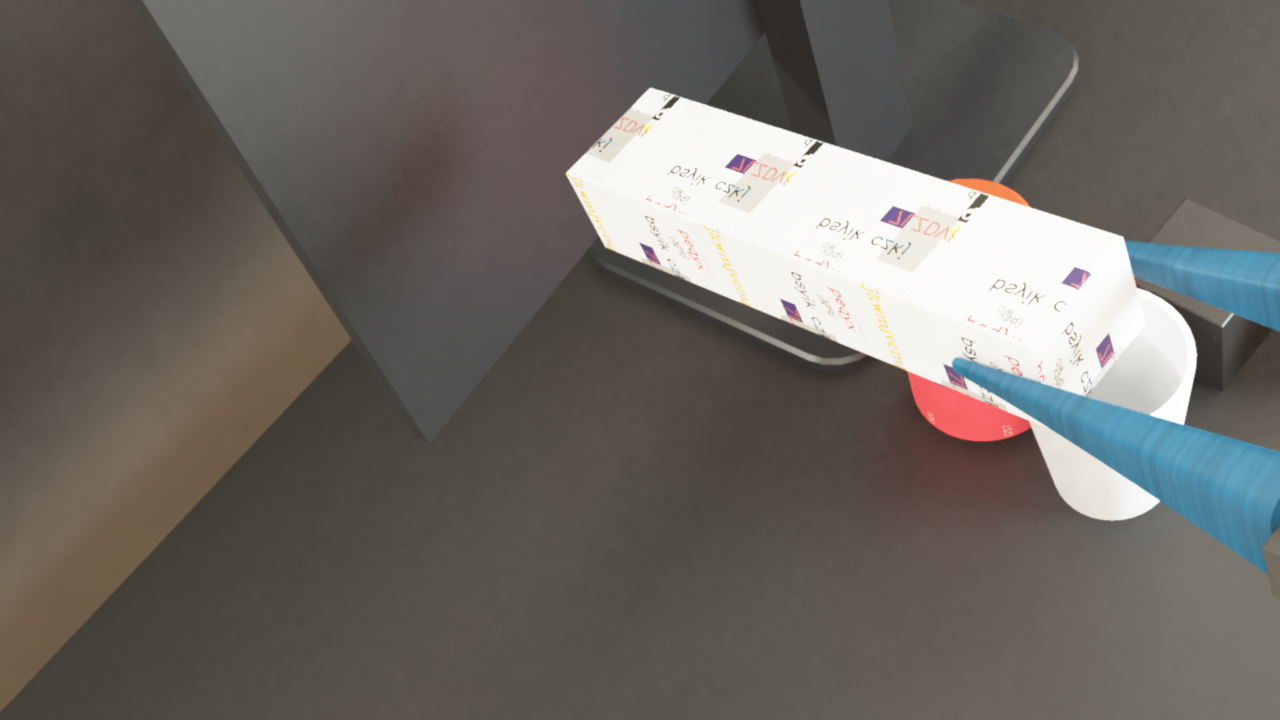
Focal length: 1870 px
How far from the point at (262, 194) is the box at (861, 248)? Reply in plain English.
About 20.6 cm.

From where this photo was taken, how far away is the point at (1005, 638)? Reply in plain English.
Somewhere near 75.9 cm.

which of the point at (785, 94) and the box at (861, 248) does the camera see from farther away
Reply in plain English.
Probably the point at (785, 94).

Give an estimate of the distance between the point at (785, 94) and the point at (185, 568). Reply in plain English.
That's roughly 35.8 cm.

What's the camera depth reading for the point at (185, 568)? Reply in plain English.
Approximately 88.3 cm.

